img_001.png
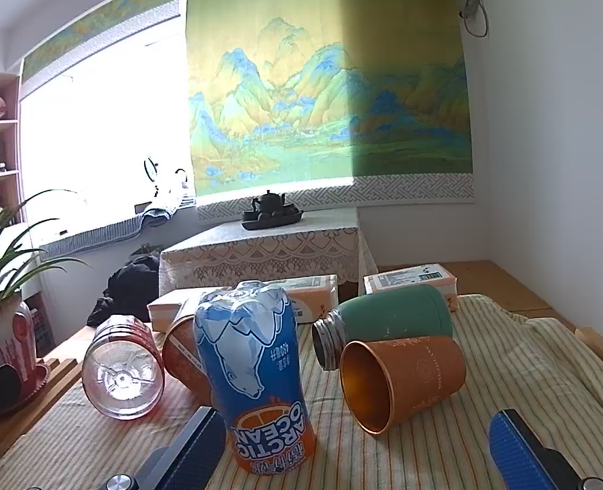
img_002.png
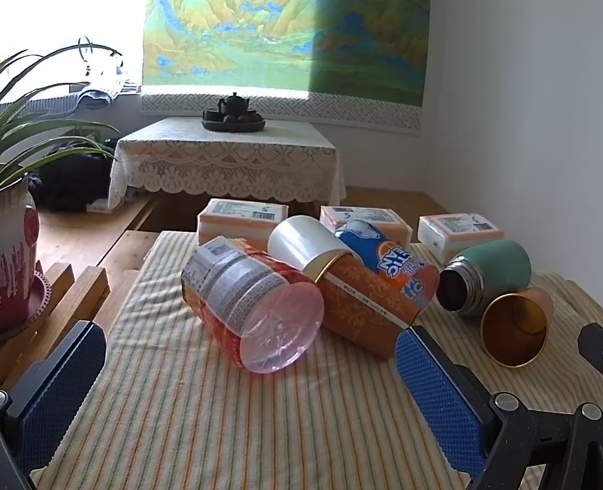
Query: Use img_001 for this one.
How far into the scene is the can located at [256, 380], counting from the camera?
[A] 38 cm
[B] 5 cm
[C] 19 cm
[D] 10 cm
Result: C
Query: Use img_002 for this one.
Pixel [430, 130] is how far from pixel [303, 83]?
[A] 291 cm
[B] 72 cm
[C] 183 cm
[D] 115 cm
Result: B
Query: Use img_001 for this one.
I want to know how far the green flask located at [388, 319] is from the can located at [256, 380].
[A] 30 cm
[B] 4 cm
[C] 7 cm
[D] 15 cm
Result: D
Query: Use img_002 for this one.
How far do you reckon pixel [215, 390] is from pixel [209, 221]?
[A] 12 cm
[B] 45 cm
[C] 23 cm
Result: C
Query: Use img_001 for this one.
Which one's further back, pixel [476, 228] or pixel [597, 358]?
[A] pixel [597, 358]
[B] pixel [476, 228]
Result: B
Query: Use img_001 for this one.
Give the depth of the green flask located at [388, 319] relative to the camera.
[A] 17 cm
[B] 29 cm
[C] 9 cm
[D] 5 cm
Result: B
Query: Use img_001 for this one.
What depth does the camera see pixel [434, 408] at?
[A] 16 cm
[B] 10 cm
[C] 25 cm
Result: C
